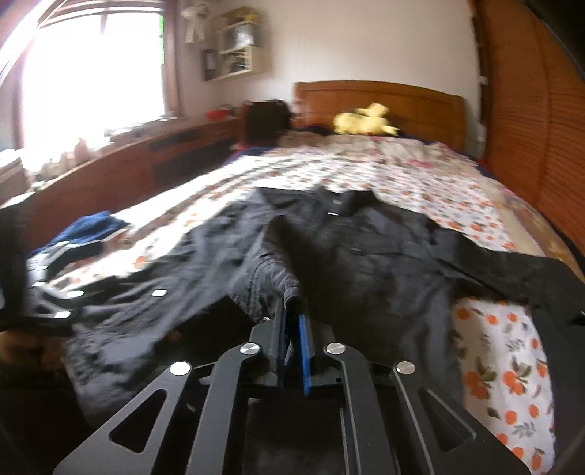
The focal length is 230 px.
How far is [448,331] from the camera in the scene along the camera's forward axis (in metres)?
0.177

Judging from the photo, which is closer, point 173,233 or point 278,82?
point 173,233

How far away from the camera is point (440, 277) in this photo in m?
0.271

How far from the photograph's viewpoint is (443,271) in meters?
0.283

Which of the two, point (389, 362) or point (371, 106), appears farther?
point (371, 106)

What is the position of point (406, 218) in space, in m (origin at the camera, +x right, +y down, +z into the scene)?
(0.250, -0.067, 0.447)

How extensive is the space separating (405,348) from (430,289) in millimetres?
104

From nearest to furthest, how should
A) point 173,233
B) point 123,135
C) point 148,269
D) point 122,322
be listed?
point 122,322
point 148,269
point 173,233
point 123,135

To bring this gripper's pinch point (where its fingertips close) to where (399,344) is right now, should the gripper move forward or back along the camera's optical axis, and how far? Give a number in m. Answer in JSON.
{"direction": "forward", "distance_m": 0.073}

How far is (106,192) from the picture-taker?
900 millimetres

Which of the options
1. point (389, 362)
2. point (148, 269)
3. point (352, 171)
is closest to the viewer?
point (389, 362)

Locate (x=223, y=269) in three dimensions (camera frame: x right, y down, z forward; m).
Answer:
(-0.111, 0.033, 0.351)

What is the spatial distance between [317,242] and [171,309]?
0.272 meters

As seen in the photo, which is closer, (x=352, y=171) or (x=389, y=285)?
(x=389, y=285)

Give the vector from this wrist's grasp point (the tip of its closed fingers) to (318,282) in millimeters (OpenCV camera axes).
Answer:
(36, 12, 184)

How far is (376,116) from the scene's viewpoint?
137.7cm

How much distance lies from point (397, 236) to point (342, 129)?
1.398 m

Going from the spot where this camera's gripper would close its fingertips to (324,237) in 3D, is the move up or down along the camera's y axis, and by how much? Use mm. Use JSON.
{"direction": "up", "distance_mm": 57}

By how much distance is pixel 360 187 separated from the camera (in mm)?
681

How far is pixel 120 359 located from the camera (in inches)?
7.16

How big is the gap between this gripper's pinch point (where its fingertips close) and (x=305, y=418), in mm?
107

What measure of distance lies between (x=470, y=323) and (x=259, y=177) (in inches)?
30.28

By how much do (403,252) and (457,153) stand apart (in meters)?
1.458

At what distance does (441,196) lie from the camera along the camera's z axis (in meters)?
0.609

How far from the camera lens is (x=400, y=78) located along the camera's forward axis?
50.79 inches

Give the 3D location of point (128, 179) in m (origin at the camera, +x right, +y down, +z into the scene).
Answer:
(-0.963, -0.405, 1.021)

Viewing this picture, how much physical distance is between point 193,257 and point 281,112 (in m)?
1.627
